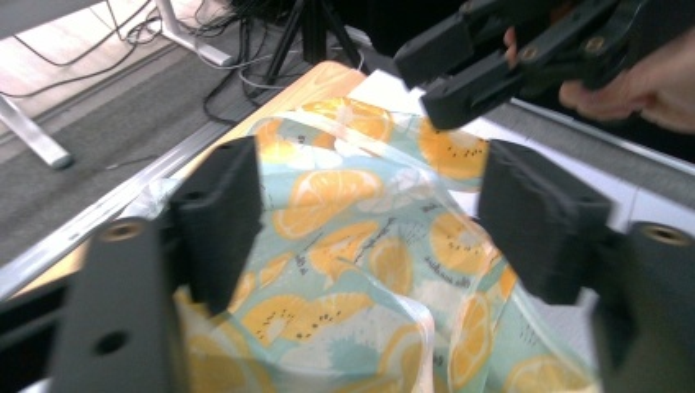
Looking at point (90, 364) and point (61, 238), the one further back is point (61, 238).
Looking through the camera, point (115, 61) is about 154.8 cm away.
From the camera, point (541, 53) is more distant than point (681, 257) by 8.7 cm.
The scene depth at point (31, 220) is 108.3 cm.
The distance from point (541, 53) to point (681, 257) is 11.5 cm.
From the look of it, point (599, 102) is 18.9 cm from the camera.
Going straight from point (61, 238) to point (31, 220) covers 13.0 cm.
The Euclidean distance from point (599, 102) to point (115, 61) measures 186.0 cm.
